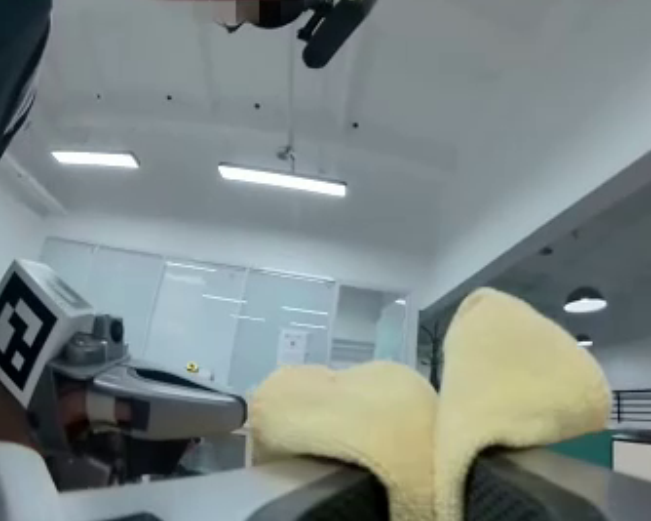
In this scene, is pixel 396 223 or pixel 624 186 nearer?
pixel 624 186

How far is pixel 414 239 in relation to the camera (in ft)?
12.208

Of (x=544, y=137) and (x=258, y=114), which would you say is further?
(x=258, y=114)

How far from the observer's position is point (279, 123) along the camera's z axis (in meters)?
3.205

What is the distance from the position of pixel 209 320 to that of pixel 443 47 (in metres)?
3.576

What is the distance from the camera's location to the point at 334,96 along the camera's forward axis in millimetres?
2820

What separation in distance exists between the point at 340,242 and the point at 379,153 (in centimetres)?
117.1

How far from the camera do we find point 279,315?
11.266 ft

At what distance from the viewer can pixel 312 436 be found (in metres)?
0.089

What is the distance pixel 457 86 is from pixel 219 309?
3378mm

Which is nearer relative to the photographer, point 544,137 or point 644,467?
point 644,467

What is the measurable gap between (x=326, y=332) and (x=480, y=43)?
3.234m

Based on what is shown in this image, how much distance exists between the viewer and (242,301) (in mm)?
3503

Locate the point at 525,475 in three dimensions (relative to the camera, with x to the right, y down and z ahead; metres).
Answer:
(0.048, 0.058, 0.054)

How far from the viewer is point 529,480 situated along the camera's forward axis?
50 mm

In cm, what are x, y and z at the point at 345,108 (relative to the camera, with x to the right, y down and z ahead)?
(13.3, -153.3, 289.8)

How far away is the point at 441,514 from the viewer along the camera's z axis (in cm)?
7.3

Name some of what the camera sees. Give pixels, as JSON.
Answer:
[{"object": "cloth", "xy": [433, 440]}]
